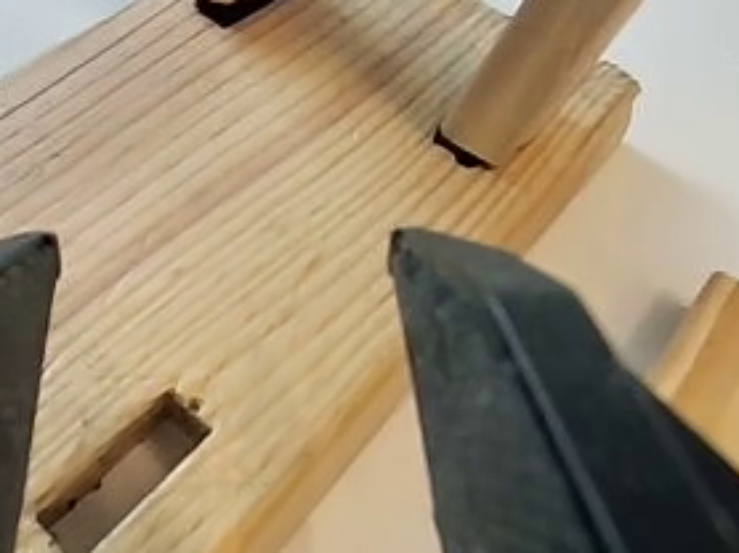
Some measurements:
Q: From where this photo was taken, how far away is the spot at 152,176? I need it in cm.
A: 19.0 cm
Q: From where the camera sits, does the spot at 65,418 lie nearer than the spot at 554,424?
A: no
Q: How far into the scene is the spot at 362,1, counting from the camera? I need it in cm.
A: 24.2 cm
Q: What's the camera depth reading for the spot at 578,150? I need it in cm.
A: 21.6 cm
